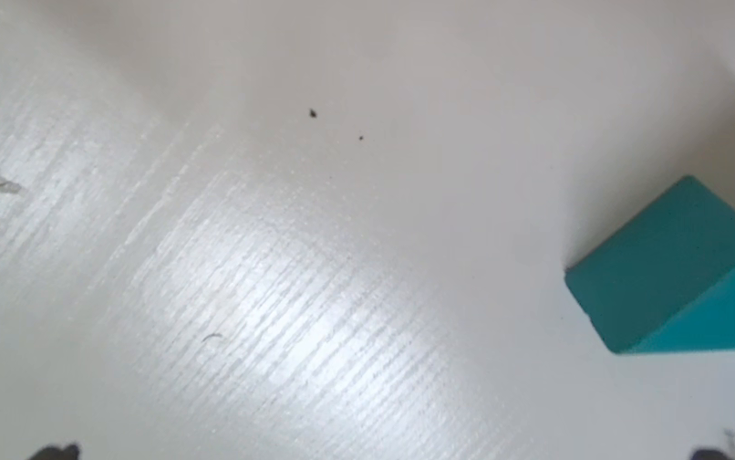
Between the point at <18, 449> and the point at <196, 252>, the one that comes first in depth is the point at <196, 252>.
Between the point at <44, 332> and the point at <693, 446>, the one that comes first in depth is the point at <44, 332>.
Seen from the camera, the point at <484, 143> lies at a depth of 142 millimeters.
A string stretched from the point at <484, 143> to the point at <18, 449> would measure 142 millimeters.
The camera is separated from the point at <283, 67> by 128 millimeters.
